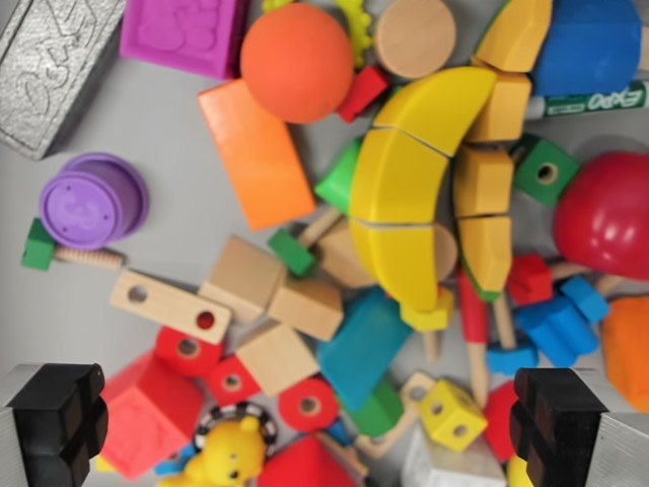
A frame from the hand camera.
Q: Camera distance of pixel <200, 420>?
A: 15.7in
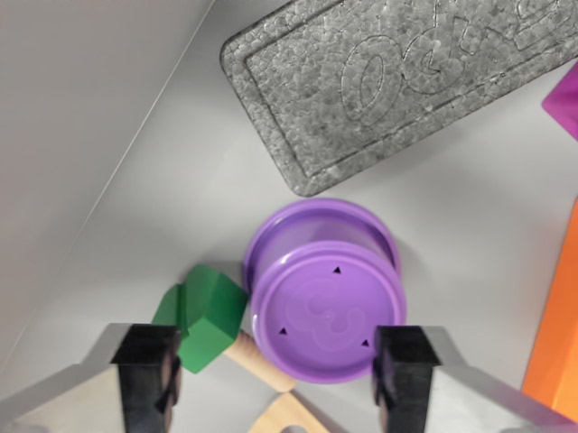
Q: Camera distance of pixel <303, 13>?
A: 4.9in
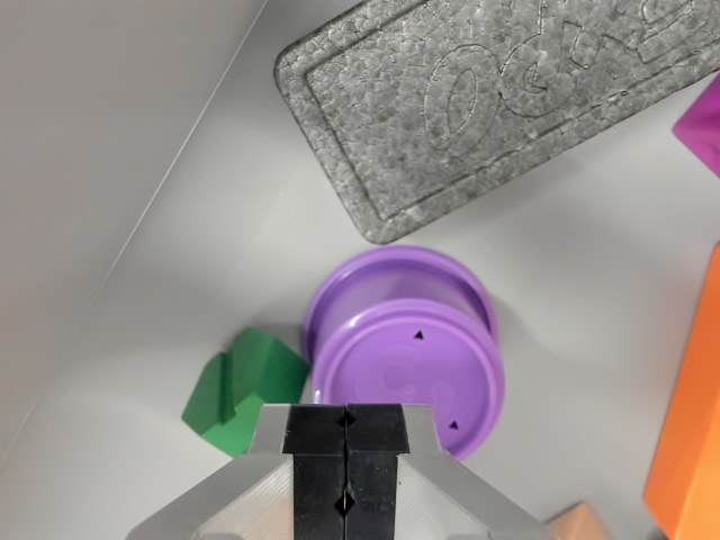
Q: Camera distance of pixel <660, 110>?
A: 6.3in
